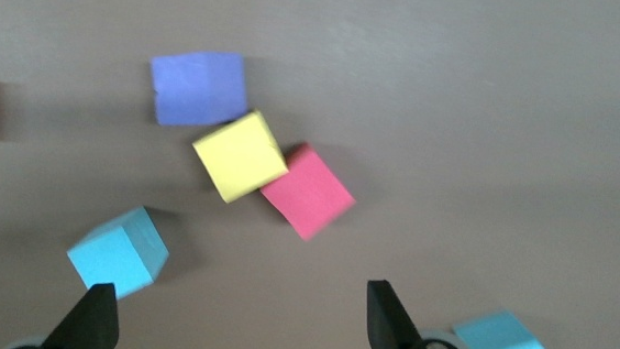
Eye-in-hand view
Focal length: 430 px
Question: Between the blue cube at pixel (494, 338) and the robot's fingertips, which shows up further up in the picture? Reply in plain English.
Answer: In the picture, the robot's fingertips appear further up.

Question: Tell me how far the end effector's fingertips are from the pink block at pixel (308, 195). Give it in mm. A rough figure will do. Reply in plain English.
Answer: roughly 224 mm

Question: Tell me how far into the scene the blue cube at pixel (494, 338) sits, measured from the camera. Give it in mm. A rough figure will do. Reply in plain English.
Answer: The blue cube at pixel (494, 338) sits about 425 mm away.

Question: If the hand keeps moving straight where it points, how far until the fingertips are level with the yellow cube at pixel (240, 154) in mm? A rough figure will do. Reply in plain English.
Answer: 213 mm forward.

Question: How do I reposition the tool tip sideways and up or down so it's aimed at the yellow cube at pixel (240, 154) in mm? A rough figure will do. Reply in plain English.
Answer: Translate 14 mm left and 15 mm up.

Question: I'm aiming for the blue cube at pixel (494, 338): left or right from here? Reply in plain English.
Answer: Should be right.

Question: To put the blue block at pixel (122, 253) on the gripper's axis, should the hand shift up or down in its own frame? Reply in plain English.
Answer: To aim directly at the blue block at pixel (122, 253), the end effector must shift, in its own frame, down.

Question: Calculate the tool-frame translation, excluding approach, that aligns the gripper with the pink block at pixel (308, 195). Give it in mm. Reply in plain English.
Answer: The sideways and vertical offset from the gripper's axis to the pink block at pixel (308, 195) is 47 mm right and 23 mm down.

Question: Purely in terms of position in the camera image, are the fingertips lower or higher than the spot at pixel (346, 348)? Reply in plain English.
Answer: In the camera image, the fingertips appear higher than the spot at pixel (346, 348).

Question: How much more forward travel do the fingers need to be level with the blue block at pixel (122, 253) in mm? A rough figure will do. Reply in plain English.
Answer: That'd be 210 mm.

